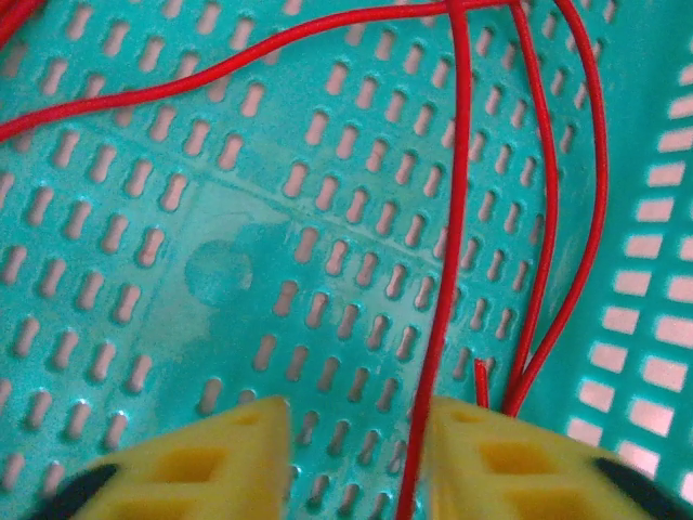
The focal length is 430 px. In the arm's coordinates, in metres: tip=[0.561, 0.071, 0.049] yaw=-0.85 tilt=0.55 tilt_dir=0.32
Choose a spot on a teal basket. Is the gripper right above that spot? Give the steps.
Teal basket: at (220, 246)
Going straight down, the gripper lands at: (337, 396)
Gap right in the image ≈ -0.029 m
Gap up in the image ≈ 0.039 m
Image right, in the arm's axes = (cos(yaw), sin(yaw)) = (cos(-0.85), sin(-0.85)) = (0.660, -0.751)
Image up, in the arm's axes = (-sin(yaw), cos(yaw)) = (0.751, 0.660)
Move = gap right × image right + gap up × image up = -0.029 × (0.660, -0.751) + 0.039 × (0.751, 0.660) = (0.010, 0.048) m
Goal = tip + move = (0.561, 0.071) + (0.010, 0.048) = (0.571, 0.119) m
Distance to move = √(0.010² + 0.048²) = 0.049 m
Lined up (within 0.02 m)? 0.049 ≥ 0.02, so no
